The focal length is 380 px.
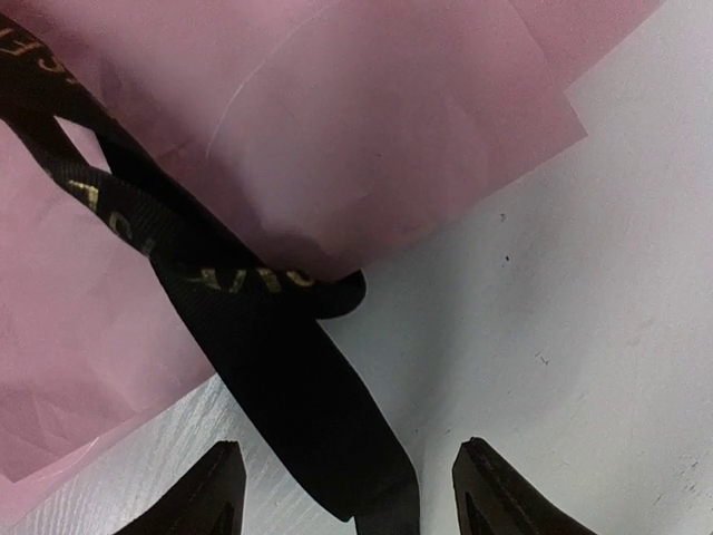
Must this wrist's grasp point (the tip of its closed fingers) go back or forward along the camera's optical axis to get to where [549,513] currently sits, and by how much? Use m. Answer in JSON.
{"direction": "back", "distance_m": 0.038}

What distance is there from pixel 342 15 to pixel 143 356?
12.0cm

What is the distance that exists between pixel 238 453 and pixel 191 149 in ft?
0.289

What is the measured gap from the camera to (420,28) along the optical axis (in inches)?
3.94

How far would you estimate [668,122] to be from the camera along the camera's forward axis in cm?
11.2

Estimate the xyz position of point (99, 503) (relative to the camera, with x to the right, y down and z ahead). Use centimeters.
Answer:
(-10.1, 9.6, 11.3)

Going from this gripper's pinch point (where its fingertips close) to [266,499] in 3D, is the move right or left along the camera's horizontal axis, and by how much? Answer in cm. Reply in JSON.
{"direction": "left", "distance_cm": 3.1}

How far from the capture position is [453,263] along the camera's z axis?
0.111m

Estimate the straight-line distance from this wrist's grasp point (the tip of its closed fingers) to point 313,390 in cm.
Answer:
2.4

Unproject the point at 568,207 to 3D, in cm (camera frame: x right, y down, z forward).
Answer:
(7.3, -2.0, 11.3)

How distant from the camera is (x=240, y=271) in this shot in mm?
97

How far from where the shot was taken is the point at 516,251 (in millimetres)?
113

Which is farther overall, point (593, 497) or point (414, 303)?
point (593, 497)

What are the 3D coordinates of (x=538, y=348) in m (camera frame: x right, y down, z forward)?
(0.065, 0.027, 0.119)

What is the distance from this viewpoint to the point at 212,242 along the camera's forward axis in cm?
9.7

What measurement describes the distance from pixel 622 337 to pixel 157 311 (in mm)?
166

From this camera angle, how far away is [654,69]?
0.109 meters

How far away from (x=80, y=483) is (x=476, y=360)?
15.9 centimetres

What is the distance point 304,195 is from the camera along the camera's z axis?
10.4cm

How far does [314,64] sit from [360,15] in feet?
0.072

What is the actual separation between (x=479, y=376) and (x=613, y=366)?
62mm

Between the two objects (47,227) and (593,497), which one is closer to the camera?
(47,227)

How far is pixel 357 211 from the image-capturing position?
10.6 centimetres

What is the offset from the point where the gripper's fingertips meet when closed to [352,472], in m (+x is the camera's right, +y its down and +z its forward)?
(-0.001, 0.016, 0.021)

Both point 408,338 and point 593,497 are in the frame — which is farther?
point 593,497
